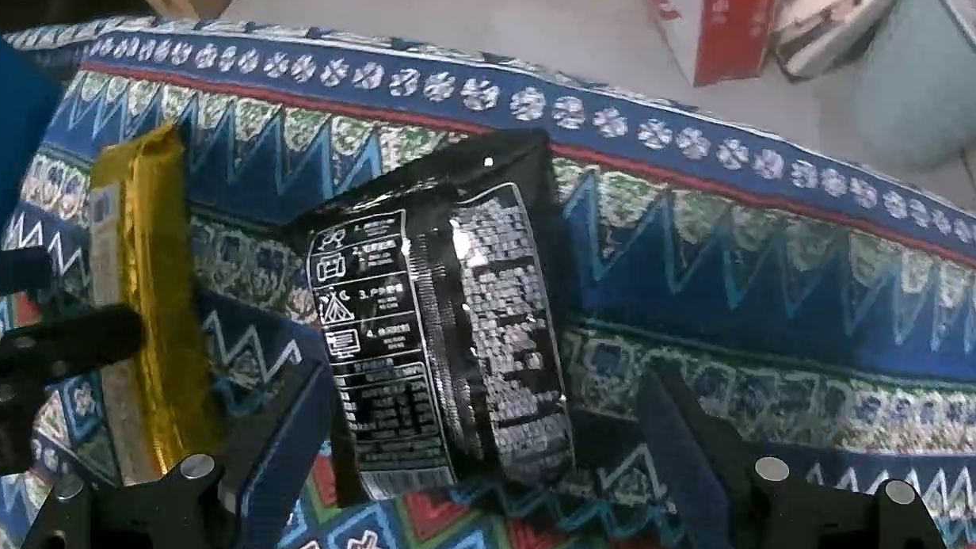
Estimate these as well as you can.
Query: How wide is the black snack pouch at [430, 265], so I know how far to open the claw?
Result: 64mm.
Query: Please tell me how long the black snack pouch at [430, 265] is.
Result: 93mm.
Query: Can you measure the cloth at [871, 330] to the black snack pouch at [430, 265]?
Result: 155mm.
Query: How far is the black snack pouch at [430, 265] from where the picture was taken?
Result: 134mm.
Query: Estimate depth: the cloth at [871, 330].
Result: 133mm.
